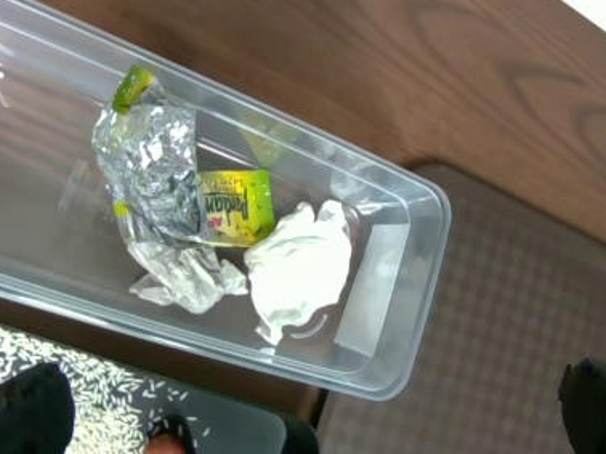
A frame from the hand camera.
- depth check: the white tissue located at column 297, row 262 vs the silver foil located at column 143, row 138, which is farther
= white tissue
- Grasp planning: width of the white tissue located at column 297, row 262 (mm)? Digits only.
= 63
